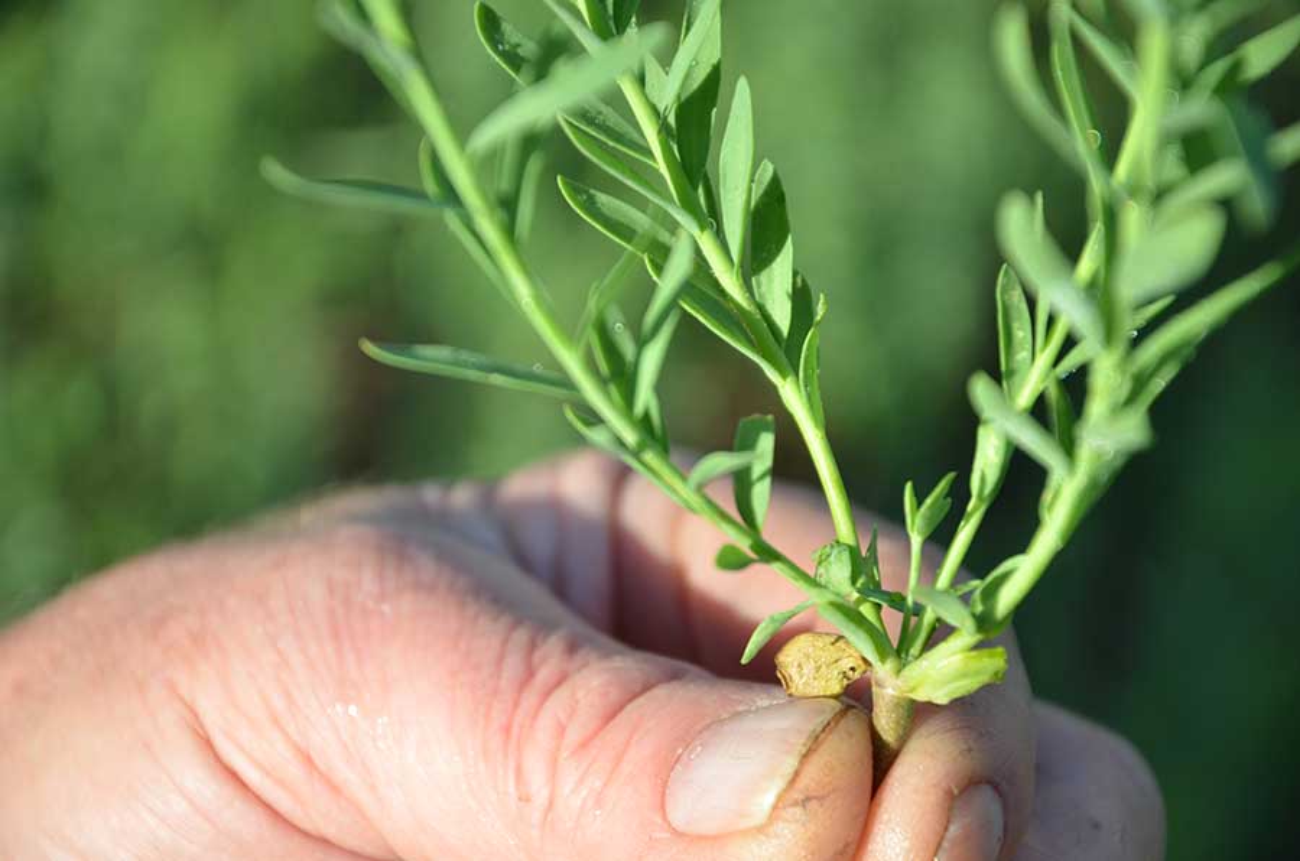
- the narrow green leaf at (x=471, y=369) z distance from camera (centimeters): 16
